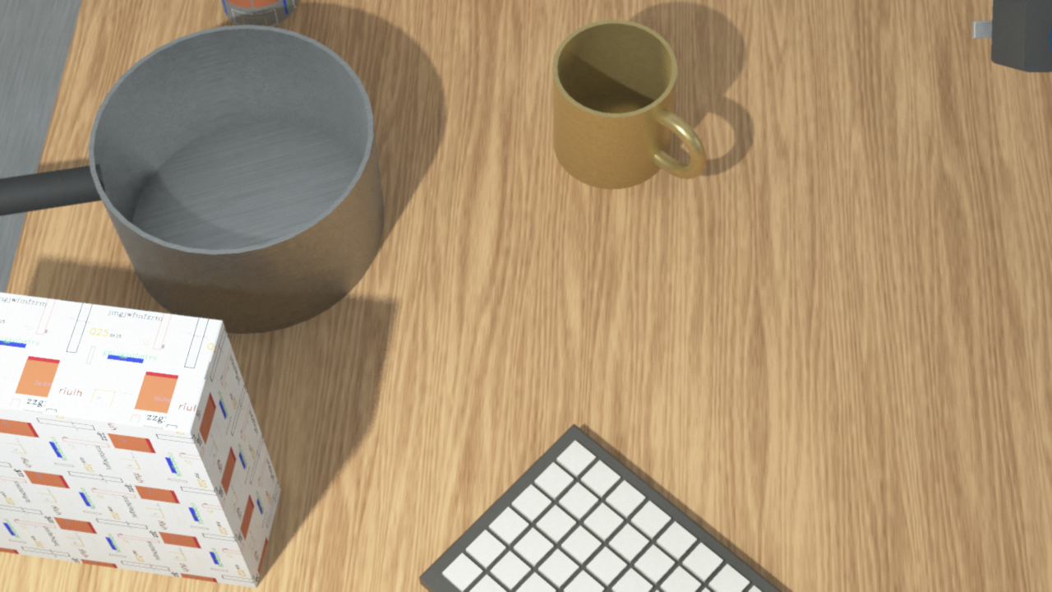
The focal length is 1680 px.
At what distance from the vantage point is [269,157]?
43.46 inches

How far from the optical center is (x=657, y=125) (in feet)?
3.438

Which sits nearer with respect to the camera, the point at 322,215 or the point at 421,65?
the point at 322,215

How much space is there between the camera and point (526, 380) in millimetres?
1018

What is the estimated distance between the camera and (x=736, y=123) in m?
1.115

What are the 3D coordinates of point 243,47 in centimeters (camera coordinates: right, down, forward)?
(-17.8, -15.7, 105.7)

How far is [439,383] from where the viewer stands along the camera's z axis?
1.018 metres

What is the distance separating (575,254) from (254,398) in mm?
220

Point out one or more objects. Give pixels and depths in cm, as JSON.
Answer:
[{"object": "mug", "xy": [619, 85], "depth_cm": 111.6}]

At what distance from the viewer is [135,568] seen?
0.955 metres

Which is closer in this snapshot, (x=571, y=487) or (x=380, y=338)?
(x=571, y=487)

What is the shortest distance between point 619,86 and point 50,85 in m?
1.222

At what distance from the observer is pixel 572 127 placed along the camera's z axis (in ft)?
3.445

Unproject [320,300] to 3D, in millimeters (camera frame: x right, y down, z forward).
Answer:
(-126, 3, 1034)

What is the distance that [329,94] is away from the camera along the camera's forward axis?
3.512 feet

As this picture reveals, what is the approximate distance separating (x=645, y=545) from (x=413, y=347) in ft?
0.641

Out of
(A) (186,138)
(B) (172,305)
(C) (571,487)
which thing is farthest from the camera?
(A) (186,138)

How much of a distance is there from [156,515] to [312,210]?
270mm
